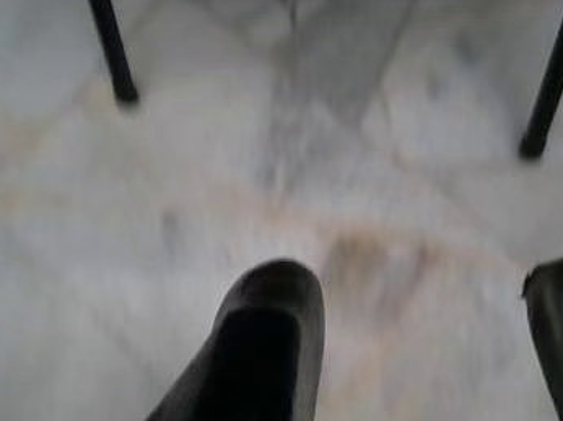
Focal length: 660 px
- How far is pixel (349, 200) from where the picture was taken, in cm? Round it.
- about 67 cm
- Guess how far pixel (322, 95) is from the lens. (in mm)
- about 688 mm
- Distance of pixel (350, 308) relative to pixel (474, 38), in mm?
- about 307 mm
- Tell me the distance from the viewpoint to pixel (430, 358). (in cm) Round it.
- about 64 cm
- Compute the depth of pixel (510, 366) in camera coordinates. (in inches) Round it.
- about 25 in
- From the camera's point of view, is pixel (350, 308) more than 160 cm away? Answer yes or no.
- no
